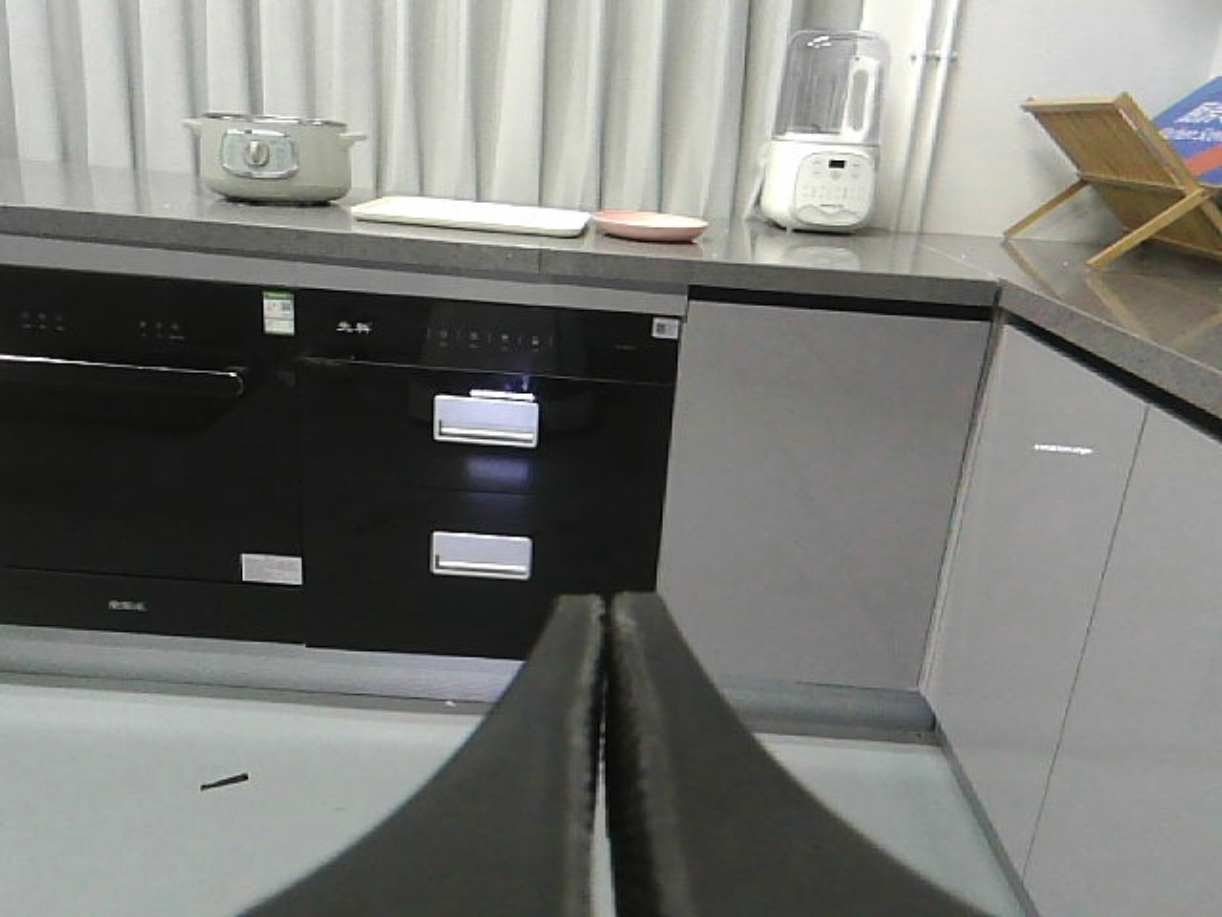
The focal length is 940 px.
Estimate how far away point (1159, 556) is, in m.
0.970
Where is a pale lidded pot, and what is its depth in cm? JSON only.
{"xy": [273, 157], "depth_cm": 155.2}
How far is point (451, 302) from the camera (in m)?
1.439
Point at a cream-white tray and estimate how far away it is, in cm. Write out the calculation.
Position in the image: (468, 214)
Endpoints: (356, 206), (586, 225)
Apparent size = √((586 − 356)² + (225 − 206)²) = 231 px
Physical size ≈ 38.5 cm
Distance = focal length × physical size / apparent size = 940 × 38.5 / 231 = 156.7 cm
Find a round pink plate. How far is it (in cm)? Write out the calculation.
Position in the image: (650, 228)
Endpoints: (592, 222), (702, 231)
Apparent size = √((702 − 592)² + (231 − 222)²) = 110 px
Physical size ≈ 18.3 cm
Distance = focal length × physical size / apparent size = 940 × 18.3 / 110 = 156.4 cm
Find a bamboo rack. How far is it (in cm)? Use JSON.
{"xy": [1127, 172], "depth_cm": 170.0}
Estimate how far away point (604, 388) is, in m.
1.483
